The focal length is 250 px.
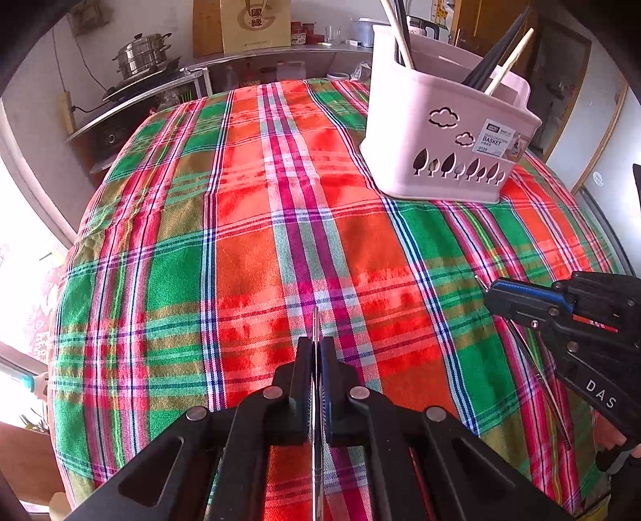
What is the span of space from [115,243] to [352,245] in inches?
7.94

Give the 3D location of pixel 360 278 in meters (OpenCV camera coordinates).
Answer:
(0.026, -0.001, 0.152)

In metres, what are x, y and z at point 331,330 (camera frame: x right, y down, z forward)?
(0.008, 0.028, 0.135)

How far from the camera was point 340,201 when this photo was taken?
0.596 ft

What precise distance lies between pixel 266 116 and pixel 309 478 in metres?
0.367

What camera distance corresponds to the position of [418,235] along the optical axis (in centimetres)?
16.9

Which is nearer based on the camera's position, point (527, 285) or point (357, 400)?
point (357, 400)

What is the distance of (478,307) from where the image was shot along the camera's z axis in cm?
14.3

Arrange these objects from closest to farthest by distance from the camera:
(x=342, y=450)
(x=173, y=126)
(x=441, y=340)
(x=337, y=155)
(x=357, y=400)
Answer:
(x=357, y=400), (x=342, y=450), (x=441, y=340), (x=337, y=155), (x=173, y=126)

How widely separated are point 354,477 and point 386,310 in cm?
9.7

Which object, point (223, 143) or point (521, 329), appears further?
point (223, 143)

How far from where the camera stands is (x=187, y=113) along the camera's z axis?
298 millimetres

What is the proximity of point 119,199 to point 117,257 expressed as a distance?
0.286 ft

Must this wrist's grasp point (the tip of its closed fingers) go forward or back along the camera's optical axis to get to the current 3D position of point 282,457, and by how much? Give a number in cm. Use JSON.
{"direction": "back", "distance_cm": 3.1}

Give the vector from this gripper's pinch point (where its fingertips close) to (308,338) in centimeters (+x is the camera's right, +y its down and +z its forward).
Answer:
(-0.4, -0.6, -1.1)

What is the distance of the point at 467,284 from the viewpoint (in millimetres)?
152

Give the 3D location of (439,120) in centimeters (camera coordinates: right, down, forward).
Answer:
(8.6, -11.3, 13.1)

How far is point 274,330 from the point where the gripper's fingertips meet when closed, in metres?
0.025

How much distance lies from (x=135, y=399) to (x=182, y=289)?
0.262 ft

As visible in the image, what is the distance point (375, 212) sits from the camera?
177 mm

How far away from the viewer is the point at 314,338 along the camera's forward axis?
12.8 cm

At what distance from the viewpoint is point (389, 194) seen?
195 millimetres

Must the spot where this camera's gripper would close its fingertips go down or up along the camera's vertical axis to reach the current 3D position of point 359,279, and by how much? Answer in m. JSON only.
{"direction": "up", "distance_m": 0.035}

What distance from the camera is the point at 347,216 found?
0.571ft

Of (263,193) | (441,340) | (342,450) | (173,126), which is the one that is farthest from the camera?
(173,126)

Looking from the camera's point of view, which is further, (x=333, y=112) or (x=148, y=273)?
(x=333, y=112)

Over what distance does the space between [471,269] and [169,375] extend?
21.6 cm
